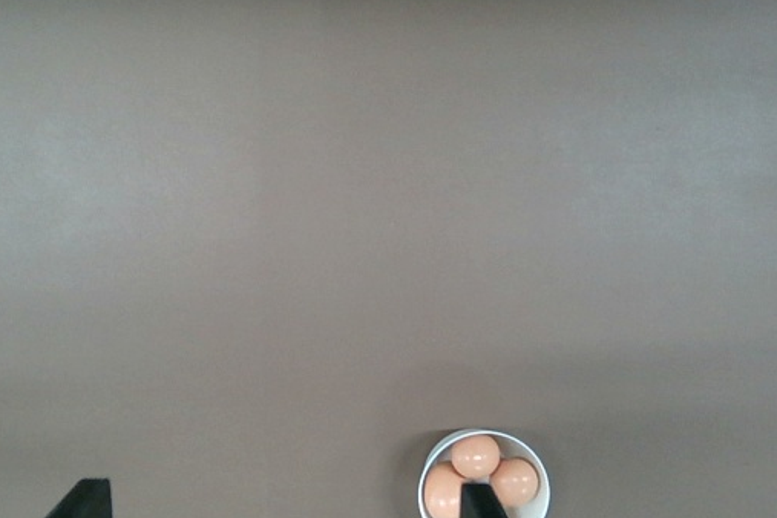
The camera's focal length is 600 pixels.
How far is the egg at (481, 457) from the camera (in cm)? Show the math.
True size ≈ 4.4 cm
Edge pixels: (451, 457), (500, 457)
Size in pixels = 500 − 451 = 49 px
Distance from the camera = focal length × true size / size in pixels = 600 × 4.4 / 49 = 53.9 cm
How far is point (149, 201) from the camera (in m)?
0.56
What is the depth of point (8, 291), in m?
0.57
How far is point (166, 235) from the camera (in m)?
0.56
